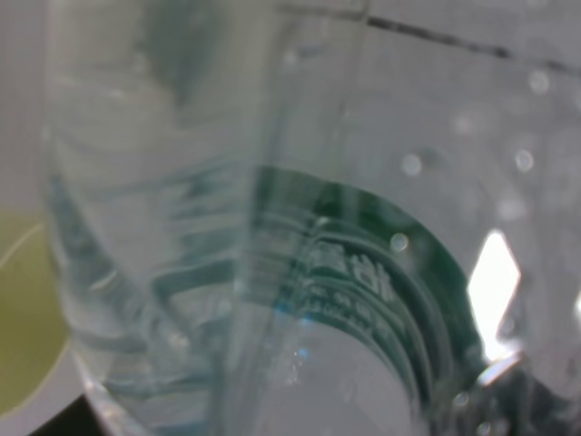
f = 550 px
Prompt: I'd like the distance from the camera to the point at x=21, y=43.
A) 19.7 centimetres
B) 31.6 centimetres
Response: B) 31.6 centimetres

